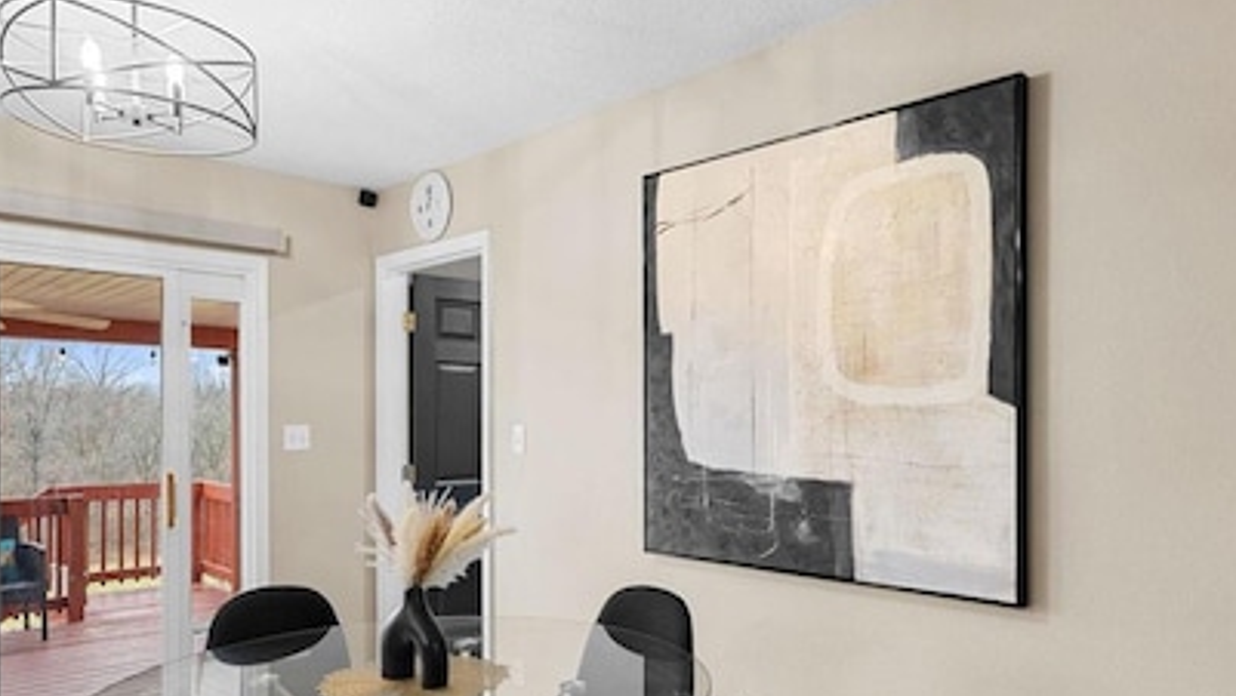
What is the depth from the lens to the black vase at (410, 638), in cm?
212.9
